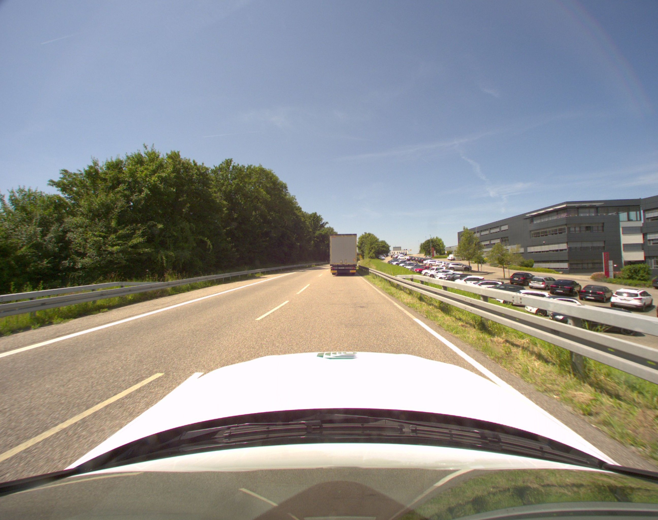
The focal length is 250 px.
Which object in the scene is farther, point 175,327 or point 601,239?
point 601,239

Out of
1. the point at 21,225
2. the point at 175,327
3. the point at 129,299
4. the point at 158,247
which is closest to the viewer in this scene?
the point at 175,327

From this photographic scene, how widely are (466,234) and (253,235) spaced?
3827cm

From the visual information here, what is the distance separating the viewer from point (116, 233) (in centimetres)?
1495

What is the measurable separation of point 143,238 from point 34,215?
5.09 m

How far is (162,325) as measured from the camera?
6140mm

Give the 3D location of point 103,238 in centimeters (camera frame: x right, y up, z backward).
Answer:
(-1405, 123, -1502)

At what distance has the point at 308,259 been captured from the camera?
73.5m

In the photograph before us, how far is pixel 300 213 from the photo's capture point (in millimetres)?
69877

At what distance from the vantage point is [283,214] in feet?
144

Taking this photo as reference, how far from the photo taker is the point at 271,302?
9.18 m

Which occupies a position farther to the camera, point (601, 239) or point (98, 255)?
point (601, 239)

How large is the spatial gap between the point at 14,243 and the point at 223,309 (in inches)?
487

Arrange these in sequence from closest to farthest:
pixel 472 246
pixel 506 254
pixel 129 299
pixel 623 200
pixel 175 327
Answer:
pixel 175 327, pixel 129 299, pixel 506 254, pixel 472 246, pixel 623 200

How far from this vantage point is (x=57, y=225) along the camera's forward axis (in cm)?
1375

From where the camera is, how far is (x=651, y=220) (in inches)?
1355

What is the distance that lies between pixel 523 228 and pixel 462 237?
22.6m

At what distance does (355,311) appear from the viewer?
24.0 feet

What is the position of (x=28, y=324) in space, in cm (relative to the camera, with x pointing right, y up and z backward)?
(-838, -180, -676)

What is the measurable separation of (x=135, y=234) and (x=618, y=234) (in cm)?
7358

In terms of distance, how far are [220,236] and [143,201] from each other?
9.01 m

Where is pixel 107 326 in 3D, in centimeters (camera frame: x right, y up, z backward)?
(-566, -168, -617)

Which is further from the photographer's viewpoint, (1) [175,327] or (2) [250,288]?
(2) [250,288]
